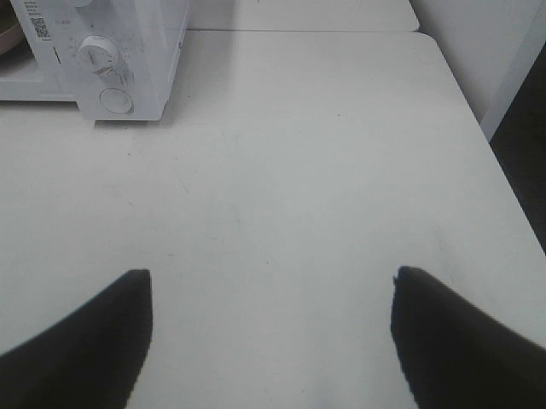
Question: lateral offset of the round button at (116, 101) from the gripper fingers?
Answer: left by 171 mm

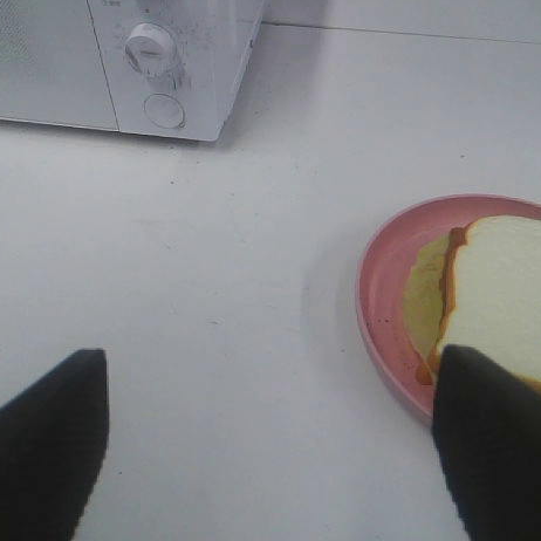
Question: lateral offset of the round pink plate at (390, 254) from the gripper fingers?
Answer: right by 96 mm

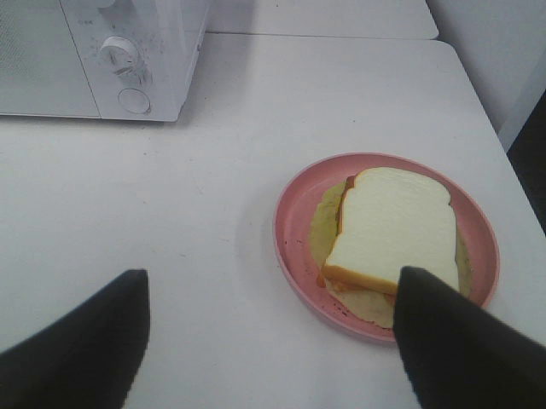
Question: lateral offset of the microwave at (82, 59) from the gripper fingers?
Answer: left by 196 mm

